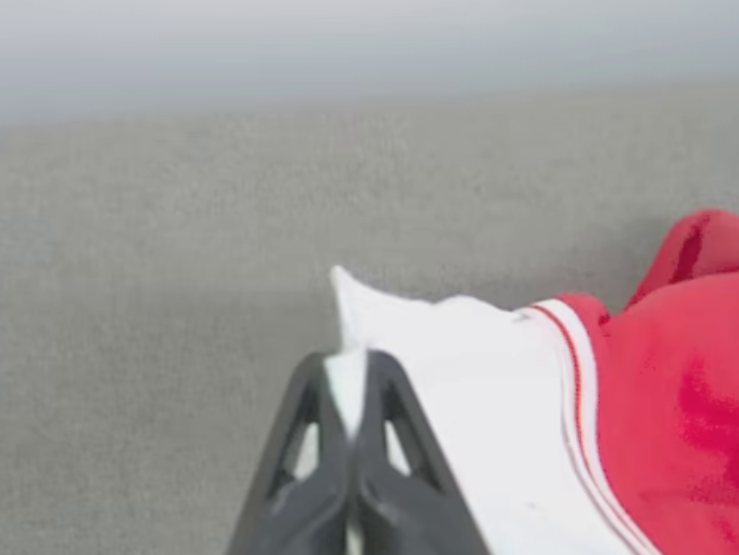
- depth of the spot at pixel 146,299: 40.9cm.
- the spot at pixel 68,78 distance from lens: 61.7cm.
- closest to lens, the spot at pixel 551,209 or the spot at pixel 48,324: The spot at pixel 48,324.
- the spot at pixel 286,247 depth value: 43.2cm.
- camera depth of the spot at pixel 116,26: 57.3cm.
